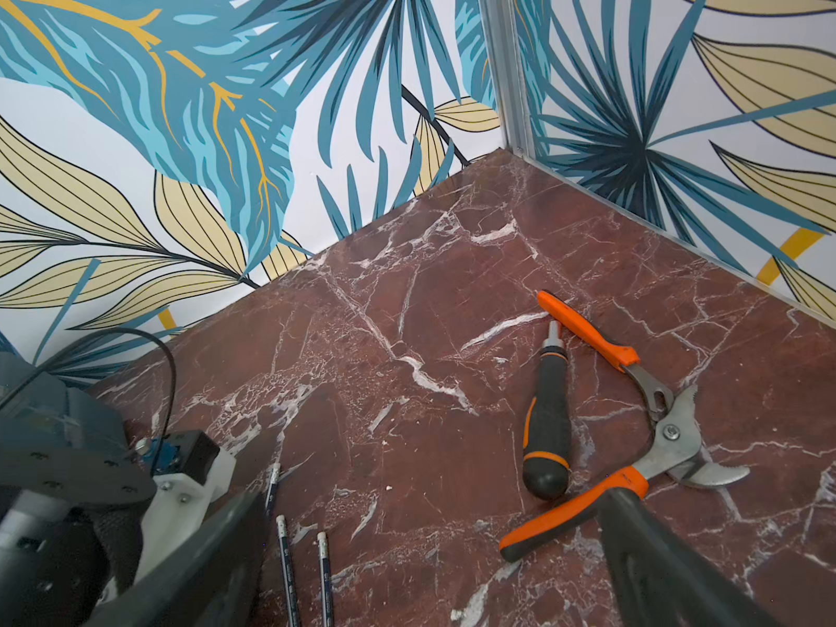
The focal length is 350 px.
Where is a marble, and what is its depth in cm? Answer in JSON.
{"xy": [363, 375], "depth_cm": 40.4}
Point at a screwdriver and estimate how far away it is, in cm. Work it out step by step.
Location: (548, 423)
Endpoints: (546, 339), (546, 499)
Size in the image = 499 - 339 = 160 px
Actual size ≈ 13.0 cm
Distance = focal length × actual size / size in the image = 350 × 13.0 / 160 = 28.4 cm
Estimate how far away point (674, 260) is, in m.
0.363
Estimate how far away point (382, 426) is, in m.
0.355
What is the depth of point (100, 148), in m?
0.457
